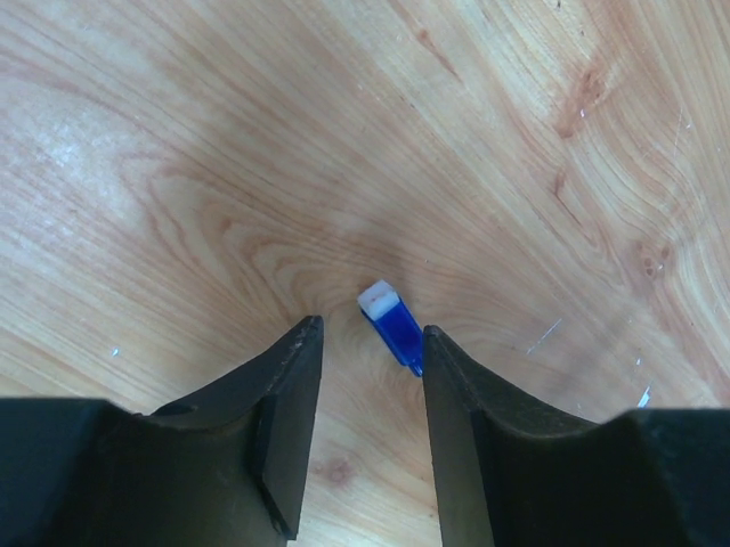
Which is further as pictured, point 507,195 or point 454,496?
point 507,195

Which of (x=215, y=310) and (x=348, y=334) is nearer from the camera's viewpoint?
(x=215, y=310)

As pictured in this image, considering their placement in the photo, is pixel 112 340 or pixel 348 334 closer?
pixel 112 340

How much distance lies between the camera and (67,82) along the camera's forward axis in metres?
0.11

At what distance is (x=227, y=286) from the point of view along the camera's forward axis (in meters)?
0.14

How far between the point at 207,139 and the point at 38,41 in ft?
0.14

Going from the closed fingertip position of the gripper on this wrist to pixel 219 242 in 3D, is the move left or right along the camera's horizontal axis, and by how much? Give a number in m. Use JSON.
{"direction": "left", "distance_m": 0.044}

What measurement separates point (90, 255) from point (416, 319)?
10.6cm

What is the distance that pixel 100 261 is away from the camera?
12.1 centimetres

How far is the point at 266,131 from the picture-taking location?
12.6 centimetres

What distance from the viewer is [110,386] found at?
133 mm

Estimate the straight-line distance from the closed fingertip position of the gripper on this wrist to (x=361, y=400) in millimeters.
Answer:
35

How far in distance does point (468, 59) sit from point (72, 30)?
10.8 centimetres

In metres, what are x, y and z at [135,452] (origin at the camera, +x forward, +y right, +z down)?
(0.043, -0.023, 0.017)

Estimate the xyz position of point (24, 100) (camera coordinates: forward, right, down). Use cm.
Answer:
(10.4, -8.2, -4.2)

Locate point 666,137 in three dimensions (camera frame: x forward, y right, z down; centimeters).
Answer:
(18.3, 12.2, -5.8)

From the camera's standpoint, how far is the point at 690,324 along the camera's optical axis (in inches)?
9.12

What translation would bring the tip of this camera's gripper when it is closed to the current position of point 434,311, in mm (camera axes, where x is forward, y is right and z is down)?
(19, 24, -6)

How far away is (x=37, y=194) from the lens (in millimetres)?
111

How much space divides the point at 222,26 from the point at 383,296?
0.291 feet

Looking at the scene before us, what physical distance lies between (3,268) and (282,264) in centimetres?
7.2

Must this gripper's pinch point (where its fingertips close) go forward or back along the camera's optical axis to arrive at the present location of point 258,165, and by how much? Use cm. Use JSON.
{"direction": "back", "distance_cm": 2.1}

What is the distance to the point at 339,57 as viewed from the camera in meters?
0.13

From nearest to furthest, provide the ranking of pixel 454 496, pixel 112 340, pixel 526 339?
pixel 454 496, pixel 112 340, pixel 526 339

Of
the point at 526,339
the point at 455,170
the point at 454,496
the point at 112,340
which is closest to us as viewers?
the point at 454,496

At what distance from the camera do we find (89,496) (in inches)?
1.46

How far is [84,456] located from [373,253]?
0.392 feet
